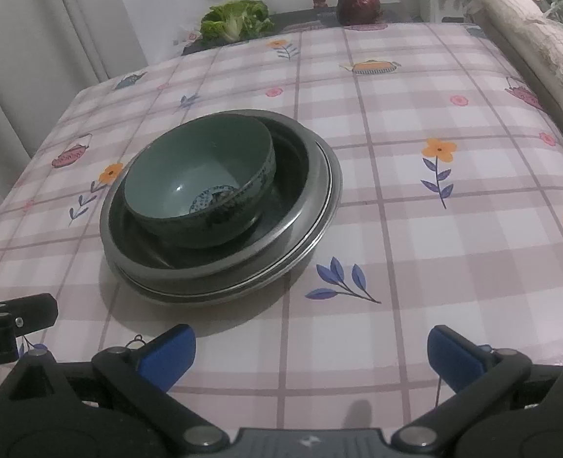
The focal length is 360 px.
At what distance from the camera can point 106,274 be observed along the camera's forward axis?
0.30 meters

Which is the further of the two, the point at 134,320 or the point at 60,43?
the point at 60,43

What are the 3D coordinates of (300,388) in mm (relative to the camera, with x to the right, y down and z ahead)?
(10, 95, 204)

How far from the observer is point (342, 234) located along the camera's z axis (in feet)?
0.89

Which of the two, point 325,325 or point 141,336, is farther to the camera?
point 141,336

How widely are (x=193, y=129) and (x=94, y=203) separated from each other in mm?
169

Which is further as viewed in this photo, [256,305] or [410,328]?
[256,305]

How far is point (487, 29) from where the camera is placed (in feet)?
1.67

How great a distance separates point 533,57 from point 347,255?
0.42m

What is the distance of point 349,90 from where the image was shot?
1.347ft

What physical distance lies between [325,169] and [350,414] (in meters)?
0.16

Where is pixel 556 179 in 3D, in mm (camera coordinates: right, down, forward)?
(246, -47, 259)

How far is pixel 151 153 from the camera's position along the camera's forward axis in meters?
0.28

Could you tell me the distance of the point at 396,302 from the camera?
226 millimetres

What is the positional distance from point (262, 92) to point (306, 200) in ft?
0.91

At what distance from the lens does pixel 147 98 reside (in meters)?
0.53

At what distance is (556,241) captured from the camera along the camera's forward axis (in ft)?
0.73

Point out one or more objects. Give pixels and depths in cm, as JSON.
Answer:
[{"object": "bowl", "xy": [200, 185], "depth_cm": 30.6}, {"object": "plates", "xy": [304, 233], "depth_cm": 22.4}]
